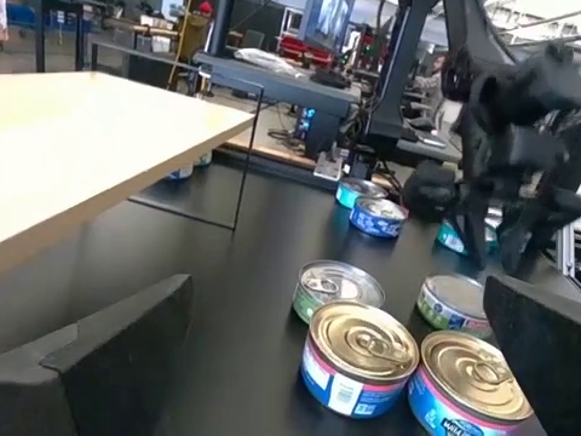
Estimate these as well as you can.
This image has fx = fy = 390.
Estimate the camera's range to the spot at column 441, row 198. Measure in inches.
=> 16.6 inches
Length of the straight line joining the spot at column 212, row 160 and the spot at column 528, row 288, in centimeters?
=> 67.4 centimeters
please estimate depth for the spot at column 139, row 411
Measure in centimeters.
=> 8.0 centimeters
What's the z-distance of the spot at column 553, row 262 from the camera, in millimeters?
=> 658 millimeters
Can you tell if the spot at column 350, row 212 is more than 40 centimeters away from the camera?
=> yes
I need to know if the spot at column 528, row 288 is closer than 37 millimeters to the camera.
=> no
